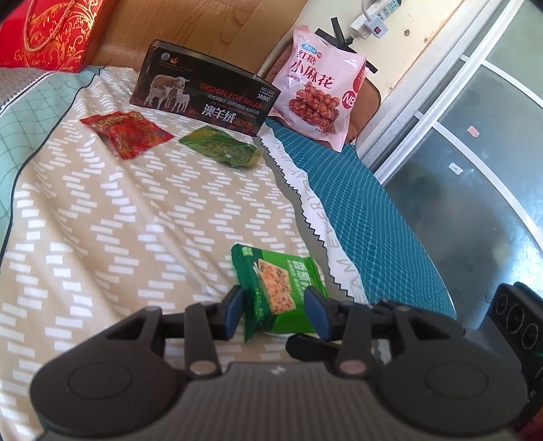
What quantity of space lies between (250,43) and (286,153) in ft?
0.949

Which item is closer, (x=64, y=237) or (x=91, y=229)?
(x=64, y=237)

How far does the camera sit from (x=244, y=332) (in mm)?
148

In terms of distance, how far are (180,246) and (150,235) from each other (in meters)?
0.022

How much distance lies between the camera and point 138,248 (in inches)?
5.69

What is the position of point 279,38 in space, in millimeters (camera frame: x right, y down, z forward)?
(3, -421, 425)

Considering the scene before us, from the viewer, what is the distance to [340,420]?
0.133 ft

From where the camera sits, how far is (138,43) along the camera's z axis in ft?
1.103

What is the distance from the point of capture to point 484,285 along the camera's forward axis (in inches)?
17.31

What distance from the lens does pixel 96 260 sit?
12.1 cm

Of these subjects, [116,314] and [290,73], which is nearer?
[116,314]

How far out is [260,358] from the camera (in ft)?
0.474

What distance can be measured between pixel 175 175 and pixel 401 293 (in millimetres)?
302

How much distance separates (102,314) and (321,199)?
11.37 inches

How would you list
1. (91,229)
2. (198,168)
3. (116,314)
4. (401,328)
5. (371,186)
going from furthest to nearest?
(371,186) > (198,168) > (91,229) > (116,314) > (401,328)

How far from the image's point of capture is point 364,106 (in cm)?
65.7

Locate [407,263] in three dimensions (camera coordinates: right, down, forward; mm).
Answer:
(209, 48, 369)

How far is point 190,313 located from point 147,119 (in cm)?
25.8

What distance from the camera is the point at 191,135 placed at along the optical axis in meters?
0.271

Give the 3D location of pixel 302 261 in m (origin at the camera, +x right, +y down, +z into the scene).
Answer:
(0.019, 0.021, 0.198)

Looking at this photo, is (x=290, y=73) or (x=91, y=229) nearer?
(x=91, y=229)

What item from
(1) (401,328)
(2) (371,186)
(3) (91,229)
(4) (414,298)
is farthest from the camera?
(2) (371,186)

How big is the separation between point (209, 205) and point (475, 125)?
677 millimetres
